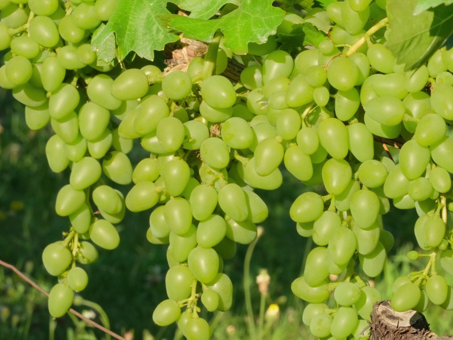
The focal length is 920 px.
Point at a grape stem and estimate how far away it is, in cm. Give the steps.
Location: (366, 36)
Endpoints: (345, 56), (387, 18)
Size in pixels = sqrt((387 - 345)^2 + (56 - 18)^2) = 57 px
True size: about 3.7 cm
Distance from the camera = focal length * true size / size in pixels = 920 * 3.7 / 57 = 59.7 cm
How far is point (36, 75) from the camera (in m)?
0.69
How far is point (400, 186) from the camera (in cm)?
60.4
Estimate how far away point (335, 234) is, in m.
0.62
